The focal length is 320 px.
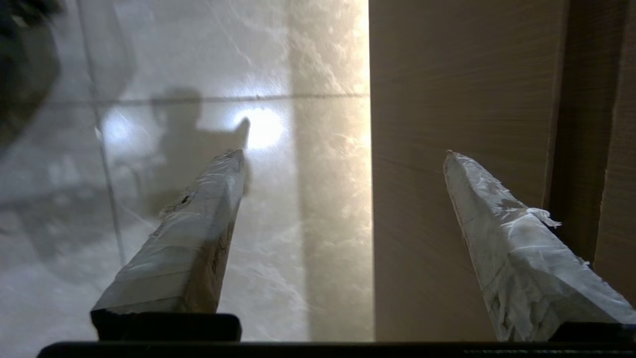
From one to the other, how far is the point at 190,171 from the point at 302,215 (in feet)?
0.746

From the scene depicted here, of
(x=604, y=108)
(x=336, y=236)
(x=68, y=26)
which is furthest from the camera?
(x=336, y=236)

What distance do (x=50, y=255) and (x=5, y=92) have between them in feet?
0.883

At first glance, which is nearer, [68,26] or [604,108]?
[604,108]

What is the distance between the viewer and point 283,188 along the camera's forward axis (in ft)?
2.028

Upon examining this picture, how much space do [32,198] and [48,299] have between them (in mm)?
181

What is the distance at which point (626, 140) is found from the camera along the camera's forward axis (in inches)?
5.92

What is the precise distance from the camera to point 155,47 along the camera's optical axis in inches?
20.51

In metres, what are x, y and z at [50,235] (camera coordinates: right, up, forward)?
(-0.454, -0.094, 0.533)

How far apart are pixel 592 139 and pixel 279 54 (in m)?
0.497

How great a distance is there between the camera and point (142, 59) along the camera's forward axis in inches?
20.46

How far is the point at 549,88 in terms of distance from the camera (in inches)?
7.61

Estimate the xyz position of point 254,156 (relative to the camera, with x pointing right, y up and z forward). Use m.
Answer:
(-0.119, 0.044, 0.595)

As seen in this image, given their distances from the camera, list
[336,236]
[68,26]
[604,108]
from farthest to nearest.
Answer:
1. [336,236]
2. [68,26]
3. [604,108]

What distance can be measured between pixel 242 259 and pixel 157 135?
27.6 cm

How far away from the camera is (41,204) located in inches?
20.52

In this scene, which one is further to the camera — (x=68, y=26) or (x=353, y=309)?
(x=353, y=309)

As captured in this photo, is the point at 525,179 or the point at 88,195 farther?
the point at 88,195

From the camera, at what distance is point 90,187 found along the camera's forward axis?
0.535 m

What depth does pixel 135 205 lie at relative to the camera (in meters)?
0.557

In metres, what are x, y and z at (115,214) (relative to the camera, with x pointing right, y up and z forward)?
(-0.355, -0.060, 0.552)

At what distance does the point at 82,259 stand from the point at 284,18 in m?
0.554

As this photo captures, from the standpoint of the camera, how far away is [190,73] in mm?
541
